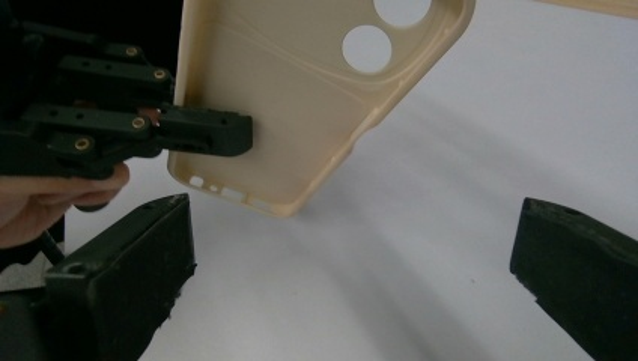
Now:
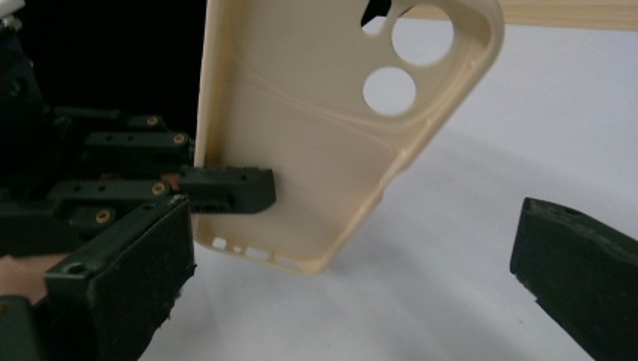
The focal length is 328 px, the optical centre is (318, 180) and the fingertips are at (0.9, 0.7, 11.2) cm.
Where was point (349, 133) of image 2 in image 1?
[323, 84]
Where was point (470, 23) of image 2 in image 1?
out of view
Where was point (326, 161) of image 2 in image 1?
[299, 110]
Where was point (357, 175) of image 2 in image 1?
[331, 128]
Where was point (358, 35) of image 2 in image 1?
out of view
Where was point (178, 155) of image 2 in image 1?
[157, 91]
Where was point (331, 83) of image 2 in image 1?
[309, 33]
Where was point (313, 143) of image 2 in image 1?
[288, 92]
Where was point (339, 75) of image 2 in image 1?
[317, 26]
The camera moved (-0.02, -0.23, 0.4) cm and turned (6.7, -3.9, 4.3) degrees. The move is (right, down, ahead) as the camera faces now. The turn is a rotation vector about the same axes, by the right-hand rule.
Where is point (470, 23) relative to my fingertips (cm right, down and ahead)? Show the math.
Match in image 1: out of view, so can't triangulate
Estimated depth ≈ 9.8 cm
Right of the camera = (x − centre x) × depth / focal length = (470 − 318) × 9.8 / 328 = 4.5 cm
Down from the camera = (y − centre y) × depth / focal length = (23 − 180) × 9.8 / 328 = -4.7 cm
From the fingertips = (right, down, depth) − fingertips = (4.5, -4.7, 9.8) − (0.9, 0.7, 11.2) = (3.6, -5.4, -1.4) cm
Would the fingertips close on that exact spot? no
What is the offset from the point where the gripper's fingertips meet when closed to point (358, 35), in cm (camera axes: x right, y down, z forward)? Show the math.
Match in image 1: out of view, so can't triangulate
Estimated depth ≈ 10.5 cm
Right of the camera = (x − centre x) × depth / focal length = (358 − 318) × 10.5 / 328 = 1.3 cm
Down from the camera = (y − centre y) × depth / focal length = (35 − 180) × 10.5 / 328 = -4.6 cm
From the fingertips = (right, down, depth) − fingertips = (1.3, -4.6, 10.5) − (0.9, 0.7, 11.2) = (0.4, -5.3, -0.7) cm
Would the fingertips close on that exact spot? no
